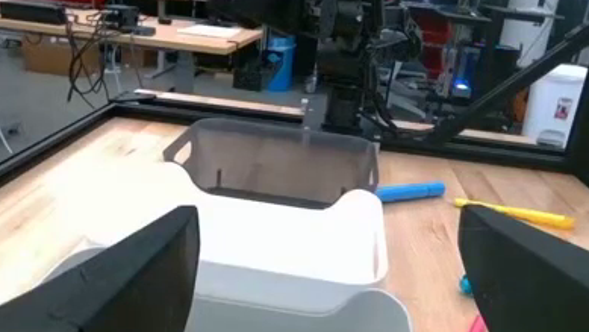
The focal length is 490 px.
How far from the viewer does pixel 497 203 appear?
0.617 meters

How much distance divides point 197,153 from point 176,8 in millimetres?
4315

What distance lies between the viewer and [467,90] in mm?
4149

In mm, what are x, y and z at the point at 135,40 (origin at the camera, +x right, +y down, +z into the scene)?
(-633, -501, 1923)

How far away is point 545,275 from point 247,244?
30.9cm

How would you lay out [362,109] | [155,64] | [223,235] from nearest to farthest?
[223,235], [362,109], [155,64]

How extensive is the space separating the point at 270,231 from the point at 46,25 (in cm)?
199.1

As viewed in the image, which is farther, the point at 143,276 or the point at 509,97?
the point at 509,97

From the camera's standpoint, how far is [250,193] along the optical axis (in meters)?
0.568

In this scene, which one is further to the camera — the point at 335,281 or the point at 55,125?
the point at 55,125

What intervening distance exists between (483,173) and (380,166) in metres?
0.155

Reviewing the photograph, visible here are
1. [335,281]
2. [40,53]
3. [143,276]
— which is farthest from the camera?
[40,53]

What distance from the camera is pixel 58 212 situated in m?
0.486

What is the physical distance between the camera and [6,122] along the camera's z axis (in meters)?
3.010

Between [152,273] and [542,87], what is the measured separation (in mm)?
4178

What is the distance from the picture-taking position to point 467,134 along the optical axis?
0.819 meters

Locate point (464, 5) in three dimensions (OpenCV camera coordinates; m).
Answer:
(1.383, -1.311, 3.947)

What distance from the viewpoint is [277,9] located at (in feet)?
1.850

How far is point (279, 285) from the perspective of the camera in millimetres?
284

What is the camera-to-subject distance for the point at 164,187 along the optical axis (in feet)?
1.316

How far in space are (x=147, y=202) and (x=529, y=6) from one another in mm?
3987

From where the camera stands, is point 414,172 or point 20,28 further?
point 20,28

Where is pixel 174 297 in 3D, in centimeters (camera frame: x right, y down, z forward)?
(-2.2, 2.4, 9.0)
